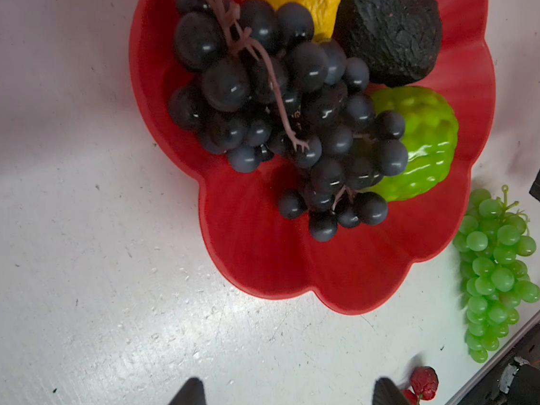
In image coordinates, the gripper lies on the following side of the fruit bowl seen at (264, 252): right.
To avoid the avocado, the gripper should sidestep left.
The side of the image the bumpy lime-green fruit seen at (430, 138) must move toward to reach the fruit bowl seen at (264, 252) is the left.
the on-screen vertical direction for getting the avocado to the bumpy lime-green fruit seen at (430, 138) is down
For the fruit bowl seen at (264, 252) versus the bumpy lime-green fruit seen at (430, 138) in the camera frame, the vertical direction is down.
